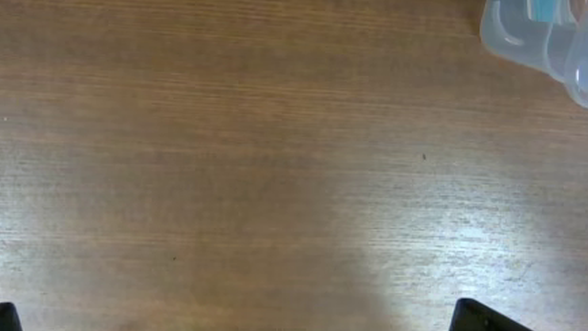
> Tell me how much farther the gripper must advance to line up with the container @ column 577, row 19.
about 4 in
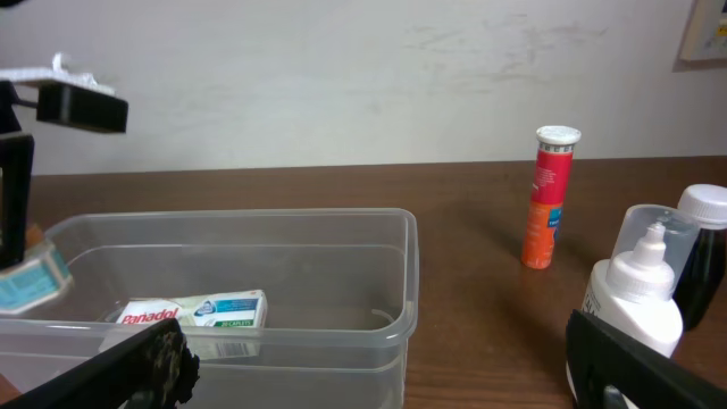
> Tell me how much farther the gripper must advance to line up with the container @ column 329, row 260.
about 8 in
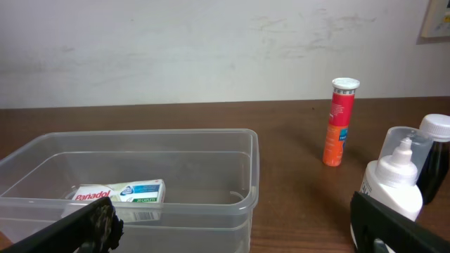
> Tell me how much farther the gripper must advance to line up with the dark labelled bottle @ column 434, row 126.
about 6 in
